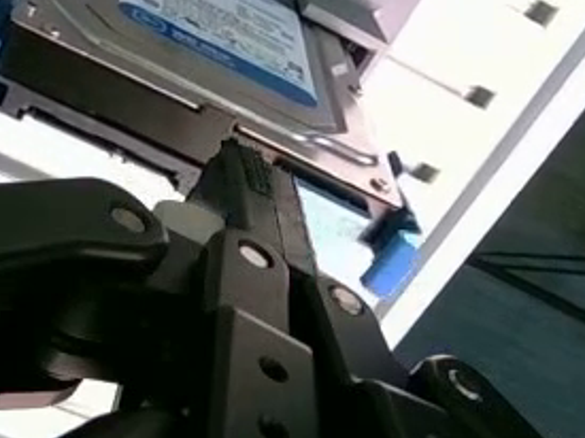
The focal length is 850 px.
Find the distance between the disk near (188, 13) and the camera. -> 9.2 inches
How far is the disk near (188, 13) from pixel (452, 83)? -> 6.2 inches
Tell me: pixel (452, 83) or pixel (345, 375), which is nearer the camera? -> Pixel (345, 375)
